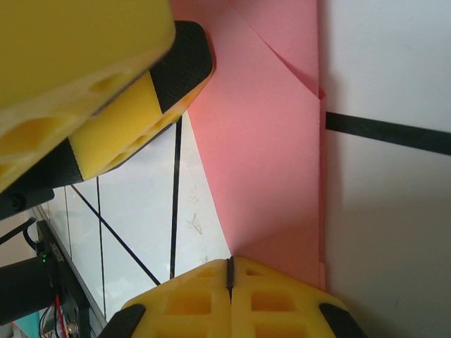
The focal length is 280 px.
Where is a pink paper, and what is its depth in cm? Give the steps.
Position in the image: (254, 115)
Edge pixels: (239, 14), (280, 270)
Size in the image = sqrt((280 - 239)^2 + (270 - 14)^2) = 259 px
True size ≈ 7.2 cm
Distance = focal length * true size / size in the image = 280 * 7.2 / 259 = 7.8 cm
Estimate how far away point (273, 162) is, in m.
0.08
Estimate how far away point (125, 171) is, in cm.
15.9
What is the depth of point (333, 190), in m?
0.07
